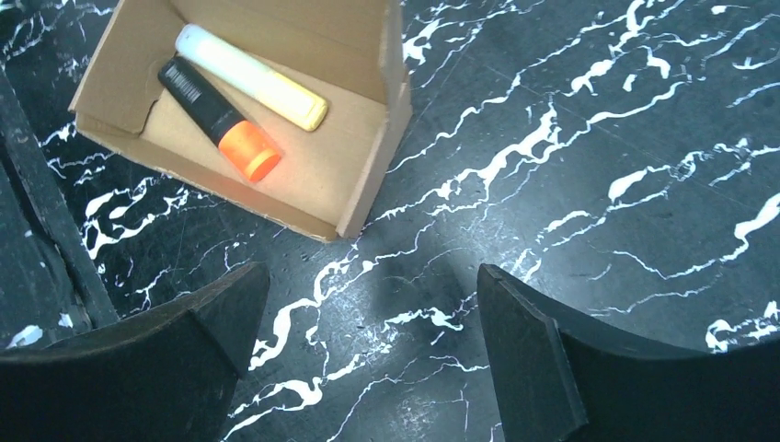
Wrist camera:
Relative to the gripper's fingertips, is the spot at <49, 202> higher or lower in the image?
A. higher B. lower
A
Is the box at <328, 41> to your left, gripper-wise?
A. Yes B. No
A
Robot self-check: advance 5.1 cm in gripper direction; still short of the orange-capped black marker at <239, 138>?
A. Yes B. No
A
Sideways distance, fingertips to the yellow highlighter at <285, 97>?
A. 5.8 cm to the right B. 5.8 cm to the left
B
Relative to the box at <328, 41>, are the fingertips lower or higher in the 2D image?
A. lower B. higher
A
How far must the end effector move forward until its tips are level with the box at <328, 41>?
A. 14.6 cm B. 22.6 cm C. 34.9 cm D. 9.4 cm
A
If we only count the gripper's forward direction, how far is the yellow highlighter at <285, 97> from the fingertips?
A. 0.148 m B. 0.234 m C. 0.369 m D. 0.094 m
A
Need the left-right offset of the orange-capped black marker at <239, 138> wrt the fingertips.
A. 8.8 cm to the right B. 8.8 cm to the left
B
